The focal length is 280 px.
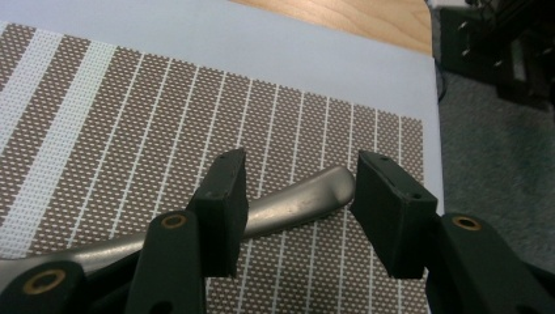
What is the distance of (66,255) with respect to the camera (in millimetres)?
86

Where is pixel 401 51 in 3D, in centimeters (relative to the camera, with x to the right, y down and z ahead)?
(7.1, -6.0, 16.0)

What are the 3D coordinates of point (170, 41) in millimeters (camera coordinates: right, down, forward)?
(-50, -56, 135)

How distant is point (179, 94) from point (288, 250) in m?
0.082

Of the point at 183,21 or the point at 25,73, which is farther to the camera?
the point at 183,21

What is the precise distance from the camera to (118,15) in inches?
5.32

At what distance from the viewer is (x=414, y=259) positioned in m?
0.074

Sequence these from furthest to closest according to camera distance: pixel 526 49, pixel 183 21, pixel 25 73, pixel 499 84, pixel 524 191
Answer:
pixel 526 49
pixel 499 84
pixel 524 191
pixel 183 21
pixel 25 73

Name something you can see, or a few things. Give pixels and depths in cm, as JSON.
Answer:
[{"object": "metal utensil", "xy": [295, 202], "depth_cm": 9.6}]

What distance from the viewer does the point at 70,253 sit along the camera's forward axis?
0.279 feet

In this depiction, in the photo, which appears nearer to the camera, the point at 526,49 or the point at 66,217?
the point at 66,217

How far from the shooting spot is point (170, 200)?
4.39 inches

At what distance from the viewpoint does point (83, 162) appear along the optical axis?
0.110 m

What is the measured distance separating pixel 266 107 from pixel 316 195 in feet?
0.175

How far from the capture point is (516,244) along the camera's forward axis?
0.908 m

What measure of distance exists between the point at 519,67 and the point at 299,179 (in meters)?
1.496

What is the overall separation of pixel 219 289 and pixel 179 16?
0.419ft

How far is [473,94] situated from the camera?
107.5 cm
